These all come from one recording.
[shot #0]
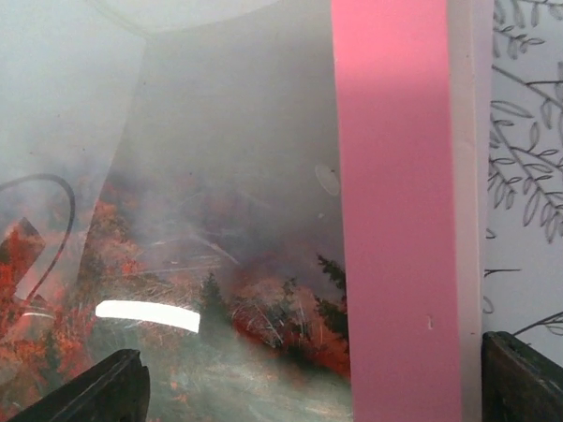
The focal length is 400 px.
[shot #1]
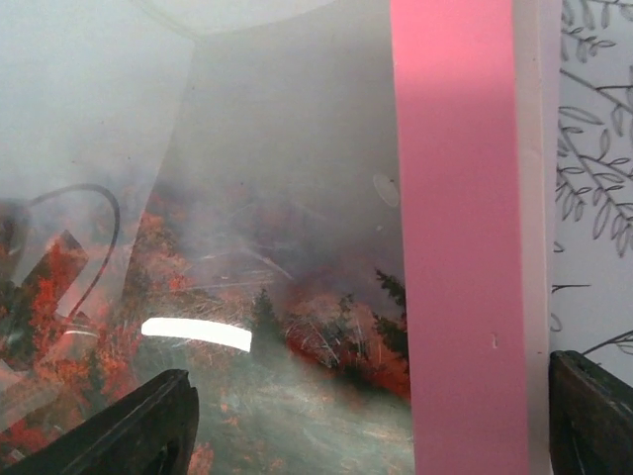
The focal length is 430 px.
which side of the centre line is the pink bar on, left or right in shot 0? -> right
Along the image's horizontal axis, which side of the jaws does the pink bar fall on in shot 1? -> right
